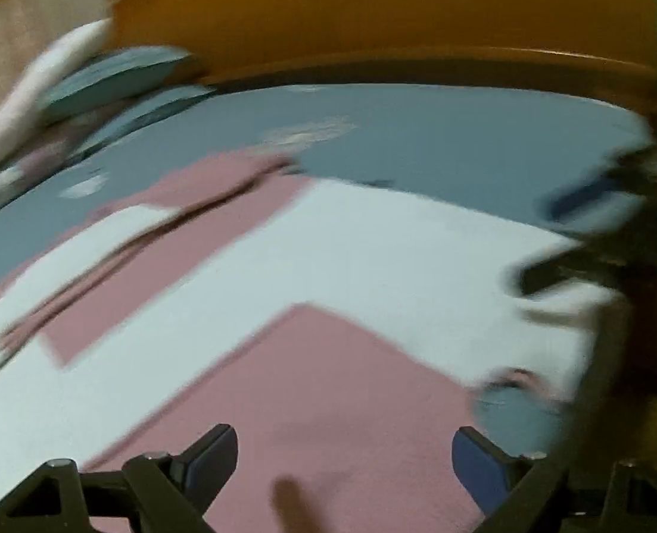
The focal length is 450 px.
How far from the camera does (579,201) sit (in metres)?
0.270

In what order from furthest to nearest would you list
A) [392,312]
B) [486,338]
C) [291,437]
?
1. [392,312]
2. [486,338]
3. [291,437]

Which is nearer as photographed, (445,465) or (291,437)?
(445,465)

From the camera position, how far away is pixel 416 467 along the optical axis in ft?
0.549

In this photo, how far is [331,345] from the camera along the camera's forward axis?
23.5 cm

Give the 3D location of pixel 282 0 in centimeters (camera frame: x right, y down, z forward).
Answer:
(-11.0, -61.8, 89.2)

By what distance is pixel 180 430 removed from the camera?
7.91 inches

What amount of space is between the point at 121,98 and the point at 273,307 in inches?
40.63

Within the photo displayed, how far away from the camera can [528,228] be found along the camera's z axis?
0.966 ft

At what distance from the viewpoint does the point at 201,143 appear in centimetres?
70.0

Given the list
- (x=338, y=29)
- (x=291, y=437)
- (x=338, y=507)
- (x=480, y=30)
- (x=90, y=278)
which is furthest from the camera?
(x=338, y=29)

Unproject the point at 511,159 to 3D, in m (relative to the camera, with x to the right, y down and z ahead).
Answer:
(0.183, -0.114, 0.417)

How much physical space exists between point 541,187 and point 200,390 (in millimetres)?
318

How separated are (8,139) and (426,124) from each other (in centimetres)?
91.7

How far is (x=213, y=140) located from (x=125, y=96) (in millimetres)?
542

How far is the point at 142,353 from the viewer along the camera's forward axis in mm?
259

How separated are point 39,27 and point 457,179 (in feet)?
8.229

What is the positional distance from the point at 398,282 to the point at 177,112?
1.012m

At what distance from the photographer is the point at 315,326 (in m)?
0.250

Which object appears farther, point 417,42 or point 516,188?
point 417,42

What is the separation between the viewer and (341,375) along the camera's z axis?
0.216 meters

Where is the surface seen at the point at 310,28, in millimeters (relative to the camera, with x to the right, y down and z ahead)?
(-43, -530, 883)

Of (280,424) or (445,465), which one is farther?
(280,424)
